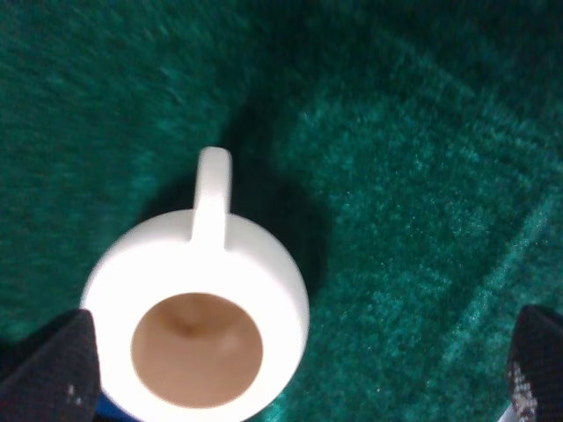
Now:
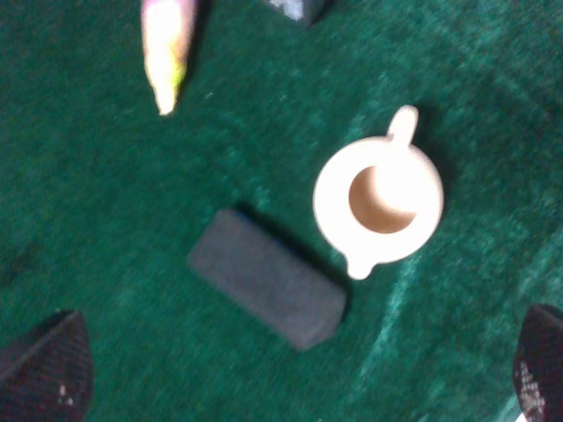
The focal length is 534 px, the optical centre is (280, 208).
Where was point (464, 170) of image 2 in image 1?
[342, 209]
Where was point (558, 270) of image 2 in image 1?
[498, 322]
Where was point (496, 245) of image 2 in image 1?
[405, 309]
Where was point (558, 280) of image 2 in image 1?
[498, 335]
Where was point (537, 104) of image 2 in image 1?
[444, 77]
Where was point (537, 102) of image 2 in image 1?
[444, 74]
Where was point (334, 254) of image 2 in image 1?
hidden
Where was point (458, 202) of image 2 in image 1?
[340, 259]
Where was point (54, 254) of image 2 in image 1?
out of view
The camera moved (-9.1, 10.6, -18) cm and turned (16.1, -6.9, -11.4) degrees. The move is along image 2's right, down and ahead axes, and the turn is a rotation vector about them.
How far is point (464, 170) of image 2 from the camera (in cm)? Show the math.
In image 1: (342, 209)
Lens distortion: small
Without the rotation = (342, 209) rotated by (-16.1, 6.9, 11.4) degrees = (396, 384)
Parallax in y = 384 - 170 = 214 px
Pixels from centre = 384 - 208 = 176 px
Depth = (focal length · move down - pixels from centre · move ahead) / parallax = (534 · 10.6 - 176 · (-18)) / 214 = (5660.4 - (-3168)) / 214 = 8828.4 / 214 = 41.3 cm
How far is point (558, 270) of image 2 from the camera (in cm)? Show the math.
In image 1: (498, 322)
Lens distortion: small
Without the rotation = (498, 322) rotated by (-16.1, 6.9, 11.4) degrees = (562, 565)
Parallax in y = 565 - 270 = 295 px
Pixels from centre = 565 - 208 = 357 px
Depth = (focal length · move down - pixels from centre · move ahead) / parallax = (534 · 10.6 - 357 · (-18)) / 295 = (5660.4 - (-6426)) / 295 = 12086.4 / 295 = 41.0 cm
